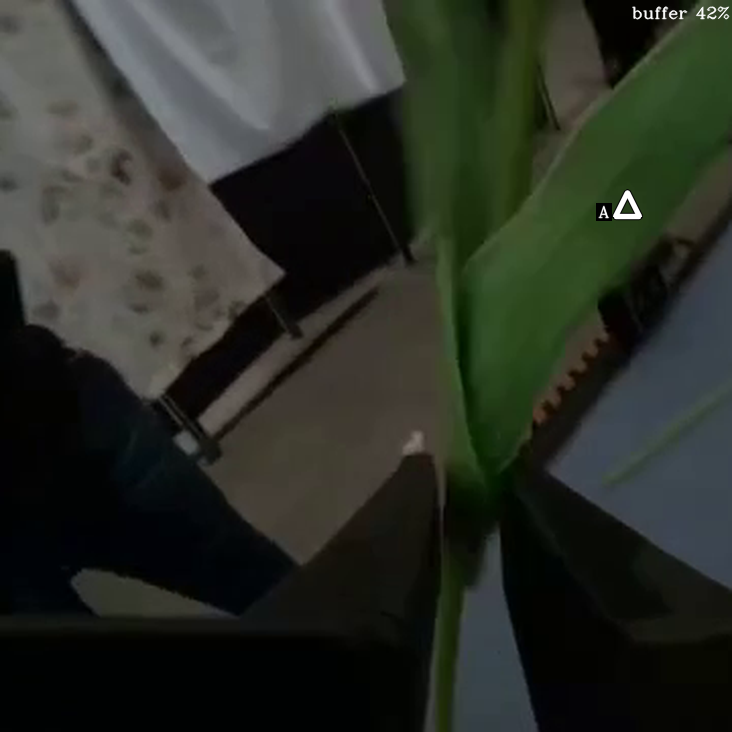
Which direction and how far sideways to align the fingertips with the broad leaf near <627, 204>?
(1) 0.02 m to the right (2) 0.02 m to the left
(1)

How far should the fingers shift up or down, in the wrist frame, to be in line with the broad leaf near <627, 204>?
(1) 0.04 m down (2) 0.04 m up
(2)

